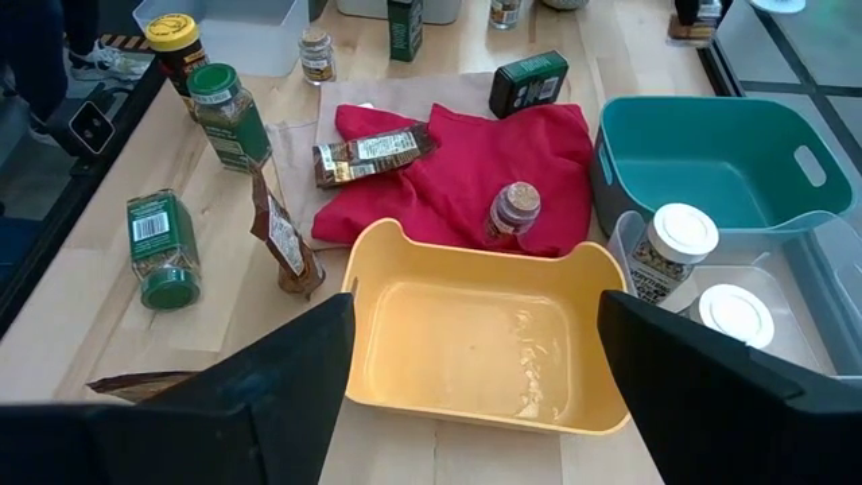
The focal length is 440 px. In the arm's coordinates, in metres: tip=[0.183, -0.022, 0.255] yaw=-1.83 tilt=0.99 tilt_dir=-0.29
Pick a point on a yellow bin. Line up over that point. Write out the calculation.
Yellow bin: pixel (480, 336)
Going straight down, the gripper lands at: (429, 477)
Error right in the image ≈ 0.043 m
Error up in the image ≈ 0.110 m
Image right, in the arm's axes = (cos(yaw), sin(yaw)) = (cos(-1.83), sin(-1.83)) = (-0.256, -0.967)
Image up, in the arm's axes = (-sin(yaw), cos(yaw)) = (0.967, -0.256)
Move = error right × image right + error up × image up = 0.043 × (-0.256, -0.967) + 0.110 × (0.967, -0.256) = (0.095, -0.070) m
Goal = tip + move = (0.183, -0.022) + (0.095, -0.070) = (0.278, -0.092) m
Distance to move = √(0.095² + (-0.070)²) = 0.118 m
Lined up before moving (within 0.02 m)? 0.118 ≥ 0.02, so no
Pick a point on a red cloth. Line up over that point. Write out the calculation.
Red cloth: pixel (451, 170)
Going straight down, the gripper lands at: (429, 477)
Error right in the image ≈ 0.019 m
Error up in the image ≈ 0.278 m
Image right, in the arm's axes = (cos(yaw), sin(yaw)) = (cos(-1.83), sin(-1.83)) = (-0.256, -0.967)
Image up, in the arm's axes = (-sin(yaw), cos(yaw)) = (0.967, -0.256)
Move = error right × image right + error up × image up = 0.019 × (-0.256, -0.967) + 0.278 × (0.967, -0.256) = (0.264, -0.090) m
Goal = tip + move = (0.183, -0.022) + (0.264, -0.090) = (0.447, -0.112) m
Distance to move = √(0.264² + (-0.090)²) = 0.279 m
Lined up before moving (within 0.02 m)? 0.279 ≥ 0.02, so no
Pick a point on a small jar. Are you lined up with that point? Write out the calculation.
Small jar: pixel (513, 213)
Going straight down, the gripper lands at: (429, 477)
Error right in the image ≈ 0.070 m
Error up in the image ≈ 0.200 m
Image right, in the arm's axes = (cos(yaw), sin(yaw)) = (cos(-1.83), sin(-1.83)) = (-0.256, -0.967)
Image up, in the arm's axes = (-sin(yaw), cos(yaw)) = (0.967, -0.256)
Move = error right × image right + error up × image up = 0.070 × (-0.256, -0.967) + 0.200 × (0.967, -0.256) = (0.175, -0.119) m
Goal = tip + move = (0.183, -0.022) + (0.175, -0.119) = (0.358, -0.141) m
Distance to move = √(0.175² + (-0.119)²) = 0.212 m
Lined up (within 0.02 m)? 0.212 ≥ 0.02, so no
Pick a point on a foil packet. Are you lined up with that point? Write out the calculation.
Foil packet: pixel (371, 152)
Going straight down, the gripper lands at: (429, 477)
Error right in the image ≈ -0.065 m
Error up in the image ≈ 0.294 m
Image right, in the arm's axes = (cos(yaw), sin(yaw)) = (cos(-1.83), sin(-1.83)) = (-0.256, -0.967)
Image up, in the arm's axes = (-sin(yaw), cos(yaw)) = (0.967, -0.256)
Move = error right × image right + error up × image up = -0.065 × (-0.256, -0.967) + 0.294 × (0.967, -0.256) = (0.301, -0.012) m
Goal = tip + move = (0.183, -0.022) + (0.301, -0.012) = (0.484, -0.034) m
Distance to move = √(0.301² + (-0.012)²) = 0.301 m
Lined up (within 0.02 m)? 0.301 ≥ 0.02, so no
